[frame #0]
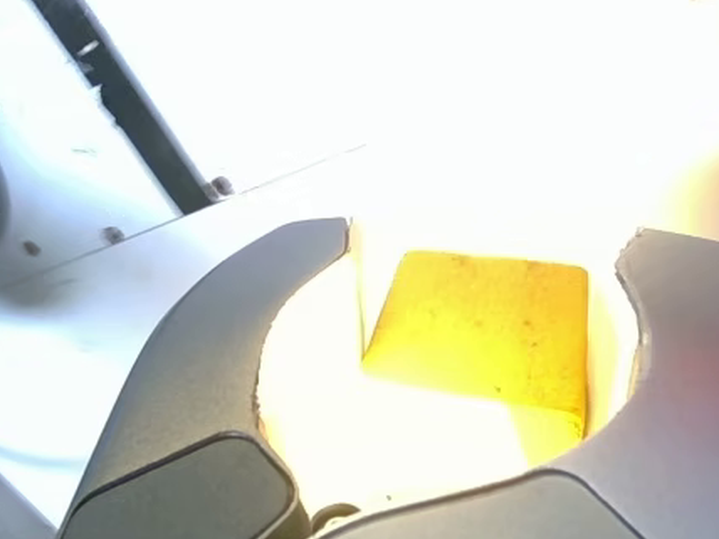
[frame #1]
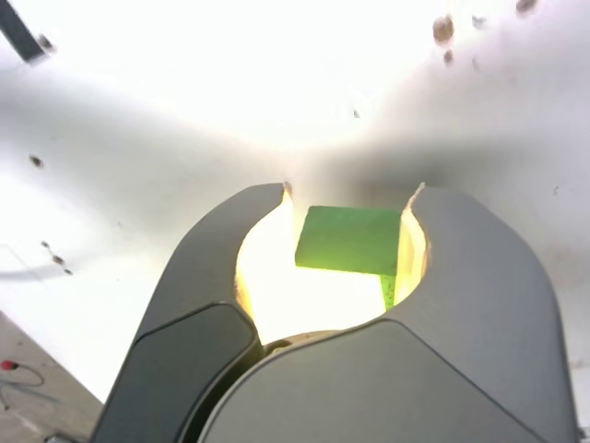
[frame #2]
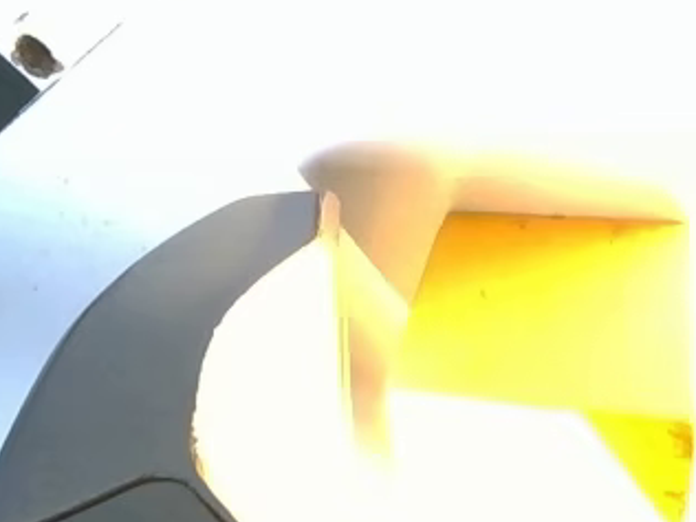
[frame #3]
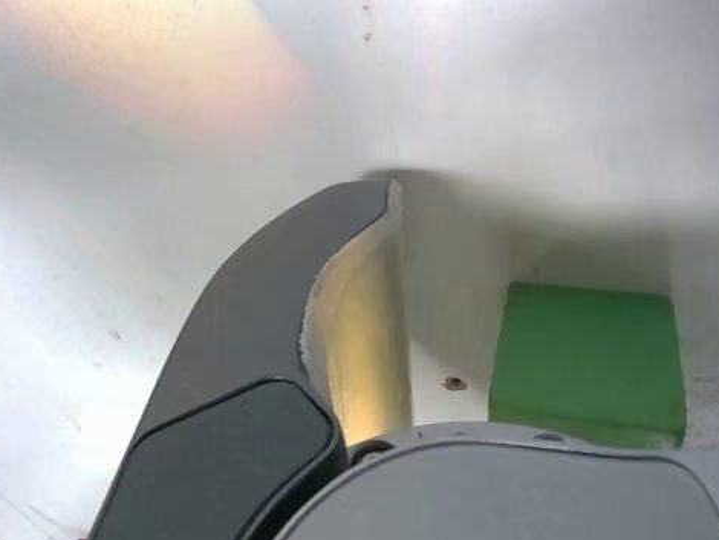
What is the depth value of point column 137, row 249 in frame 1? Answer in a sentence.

The depth of point column 137, row 249 in frame 1 is 13.3 in.

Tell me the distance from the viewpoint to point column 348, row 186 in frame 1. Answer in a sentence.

The distance between the lens and point column 348, row 186 in frame 1 is 10.2 in.

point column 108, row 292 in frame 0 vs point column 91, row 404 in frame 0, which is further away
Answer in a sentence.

Out of point column 108, row 292 in frame 0 and point column 91, row 404 in frame 0, the one further from the camera is point column 91, row 404 in frame 0.

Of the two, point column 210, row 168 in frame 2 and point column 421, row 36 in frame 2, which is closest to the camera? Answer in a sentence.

Of the two, point column 210, row 168 in frame 2 and point column 421, row 36 in frame 2, the one nearest the camera is point column 421, row 36 in frame 2.

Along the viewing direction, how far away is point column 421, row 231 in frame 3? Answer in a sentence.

Measured from the camera, point column 421, row 231 in frame 3 is 5.9 in away.

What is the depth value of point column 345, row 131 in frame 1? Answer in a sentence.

Seen from the camera, point column 345, row 131 in frame 1 lies at a depth of 9.3 in.

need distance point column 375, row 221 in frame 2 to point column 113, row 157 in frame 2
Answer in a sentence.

The straight-line distance between point column 375, row 221 in frame 2 and point column 113, row 157 in frame 2 is 2.0 in.

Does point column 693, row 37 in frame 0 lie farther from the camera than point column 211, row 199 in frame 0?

no

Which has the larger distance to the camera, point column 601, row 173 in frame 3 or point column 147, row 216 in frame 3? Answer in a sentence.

Between point column 601, row 173 in frame 3 and point column 147, row 216 in frame 3, the one lying at greater depth is point column 147, row 216 in frame 3.

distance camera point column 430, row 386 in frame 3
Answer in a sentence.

Looking through the camera, point column 430, row 386 in frame 3 is about 7.2 in away.

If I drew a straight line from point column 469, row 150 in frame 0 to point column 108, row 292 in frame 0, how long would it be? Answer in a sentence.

Measured point to point, point column 469, row 150 in frame 0 and point column 108, row 292 in frame 0 are 7.3 in apart.

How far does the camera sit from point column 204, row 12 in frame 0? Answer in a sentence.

In camera coordinates, point column 204, row 12 in frame 0 has a depth of 8.3 in.

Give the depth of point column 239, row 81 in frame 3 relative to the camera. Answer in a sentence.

Seen from the camera, point column 239, row 81 in frame 3 lies at a depth of 5.4 in.

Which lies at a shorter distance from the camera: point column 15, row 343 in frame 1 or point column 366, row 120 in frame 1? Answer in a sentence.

Depth-wise, of point column 15, row 343 in frame 1 and point column 366, row 120 in frame 1, the nearer is point column 366, row 120 in frame 1.

